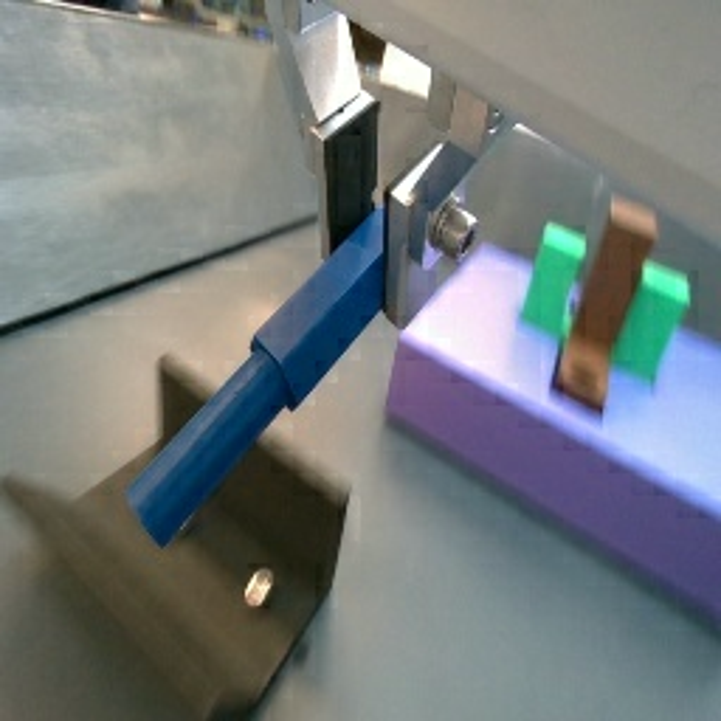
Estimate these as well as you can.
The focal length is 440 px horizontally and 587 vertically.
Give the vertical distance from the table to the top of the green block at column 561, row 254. 108 millimeters
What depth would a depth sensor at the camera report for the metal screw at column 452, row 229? 121 millimeters
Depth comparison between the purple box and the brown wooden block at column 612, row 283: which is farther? the brown wooden block
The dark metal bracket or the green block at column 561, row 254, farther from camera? the green block
